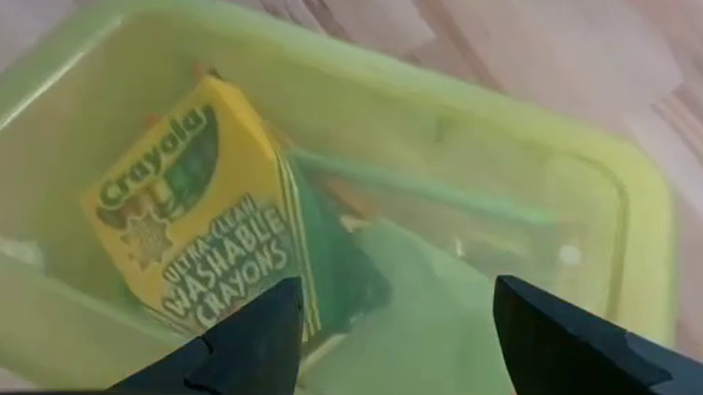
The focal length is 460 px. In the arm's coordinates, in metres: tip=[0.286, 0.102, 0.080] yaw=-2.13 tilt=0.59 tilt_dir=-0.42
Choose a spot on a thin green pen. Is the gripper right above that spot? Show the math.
Thin green pen: pixel (424, 186)
Spot straight below the gripper: (405, 308)
Error right in the image ≈ 0.010 m
Error up in the image ≈ 0.057 m
Image right, in the arm's axes = (cos(yaw), sin(yaw)) = (cos(-2.13), sin(-2.13)) = (-0.531, -0.848)
Image up, in the arm's axes = (-sin(yaw), cos(yaw)) = (0.848, -0.531)
Move = error right × image right + error up × image up = 0.010 × (-0.531, -0.848) + 0.057 × (0.848, -0.531) = (0.043, -0.039) m
New position = tip + move = (0.286, 0.102) + (0.043, -0.039) = (0.329, 0.063) m
Distance to move = √(0.043² + (-0.039)²) = 0.058 m
Lined up (within 0.02 m)? 0.058 ≥ 0.02, so no
